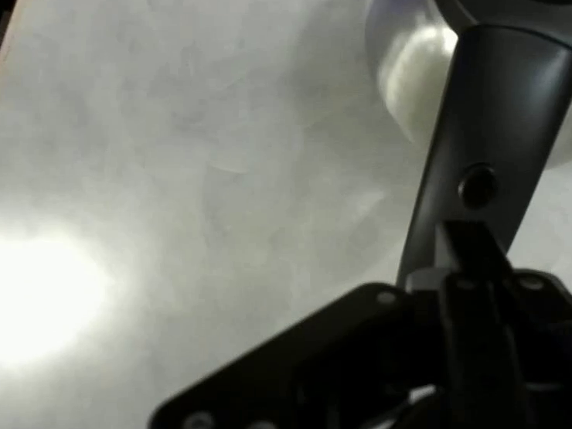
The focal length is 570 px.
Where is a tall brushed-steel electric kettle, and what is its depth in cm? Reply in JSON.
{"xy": [529, 20], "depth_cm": 18.8}
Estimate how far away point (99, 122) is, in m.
0.447
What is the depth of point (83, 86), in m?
0.446
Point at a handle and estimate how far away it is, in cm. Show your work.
Location: (515, 74)
Opposite edges: (429, 150), (539, 178)
Apparent size = √((539 - 429)² + (178 - 150)²) = 114 px
Real size ≈ 3.8 cm
Distance from the camera = focal length × real size / apparent size = 570 × 3.8 / 114 = 19.0 cm
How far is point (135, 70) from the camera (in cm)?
44.0
